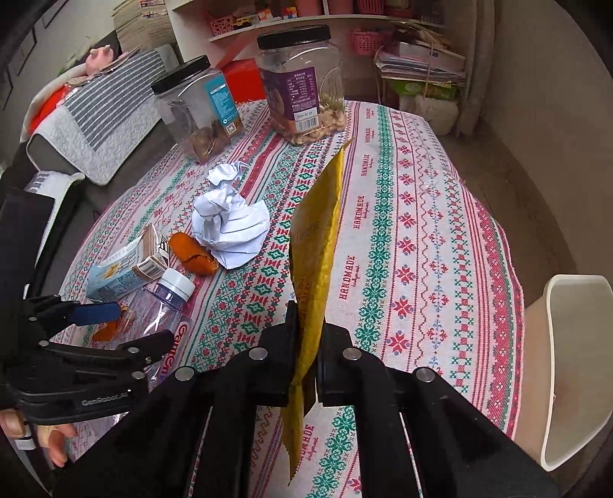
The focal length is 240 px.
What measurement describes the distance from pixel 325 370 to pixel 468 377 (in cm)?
14.4

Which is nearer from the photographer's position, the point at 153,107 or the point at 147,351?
the point at 147,351

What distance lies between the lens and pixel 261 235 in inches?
8.41

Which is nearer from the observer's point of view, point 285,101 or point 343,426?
point 343,426

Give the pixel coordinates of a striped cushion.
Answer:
(100,126)

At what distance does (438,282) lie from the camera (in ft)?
0.582

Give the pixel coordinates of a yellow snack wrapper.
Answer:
(318, 238)

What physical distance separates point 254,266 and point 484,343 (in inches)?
8.50

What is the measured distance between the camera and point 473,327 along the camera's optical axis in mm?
150

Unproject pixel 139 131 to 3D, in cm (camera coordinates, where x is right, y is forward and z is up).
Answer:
(-60.4, 60.9, 43.0)

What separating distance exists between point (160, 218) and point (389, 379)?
0.318m

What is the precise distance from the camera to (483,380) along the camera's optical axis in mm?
124

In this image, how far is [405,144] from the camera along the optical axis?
27.1cm

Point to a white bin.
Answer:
(575, 368)

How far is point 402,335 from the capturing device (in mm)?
160

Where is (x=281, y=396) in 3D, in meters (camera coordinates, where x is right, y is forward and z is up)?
(-0.008, 0.063, -0.046)

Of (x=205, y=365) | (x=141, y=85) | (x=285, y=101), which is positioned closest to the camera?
(x=205, y=365)

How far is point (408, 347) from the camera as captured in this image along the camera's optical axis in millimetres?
154

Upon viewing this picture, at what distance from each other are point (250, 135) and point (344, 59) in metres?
0.906

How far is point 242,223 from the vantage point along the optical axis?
0.672ft
